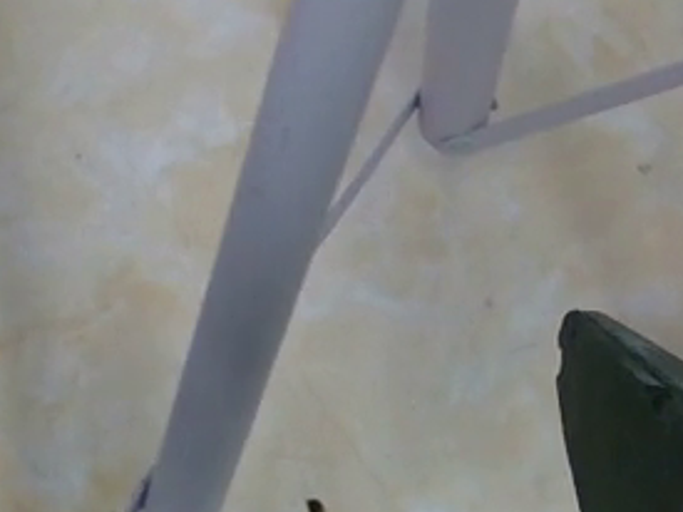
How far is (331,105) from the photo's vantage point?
0.13 metres

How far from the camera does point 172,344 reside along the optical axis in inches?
12.65

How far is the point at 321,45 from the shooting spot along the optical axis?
127 mm

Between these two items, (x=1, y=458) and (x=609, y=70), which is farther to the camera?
(x=609, y=70)

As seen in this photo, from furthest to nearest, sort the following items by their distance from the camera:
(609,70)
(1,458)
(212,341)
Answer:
(609,70), (1,458), (212,341)

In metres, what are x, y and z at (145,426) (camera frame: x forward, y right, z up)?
(0.315, -0.058, -0.050)

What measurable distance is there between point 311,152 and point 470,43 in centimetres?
12.3

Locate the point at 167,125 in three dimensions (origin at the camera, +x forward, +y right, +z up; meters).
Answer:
(0.340, -0.056, 0.042)

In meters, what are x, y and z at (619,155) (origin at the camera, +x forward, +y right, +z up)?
(0.333, 0.084, 0.031)

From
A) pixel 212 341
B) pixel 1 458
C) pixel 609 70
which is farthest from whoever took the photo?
pixel 609 70

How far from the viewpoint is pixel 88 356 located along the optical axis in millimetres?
321

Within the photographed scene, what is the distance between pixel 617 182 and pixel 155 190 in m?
0.14

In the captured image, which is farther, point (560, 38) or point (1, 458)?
point (560, 38)

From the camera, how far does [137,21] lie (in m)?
0.35

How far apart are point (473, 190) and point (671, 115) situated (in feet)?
0.21

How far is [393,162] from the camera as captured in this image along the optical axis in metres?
0.34

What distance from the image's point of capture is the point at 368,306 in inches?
12.69

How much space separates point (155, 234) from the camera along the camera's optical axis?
13.01 inches

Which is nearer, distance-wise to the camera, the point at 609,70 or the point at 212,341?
the point at 212,341

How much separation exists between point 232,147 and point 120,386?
0.08 m

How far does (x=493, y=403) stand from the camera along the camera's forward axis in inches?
12.36

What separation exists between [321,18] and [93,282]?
218mm

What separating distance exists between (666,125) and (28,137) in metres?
0.20
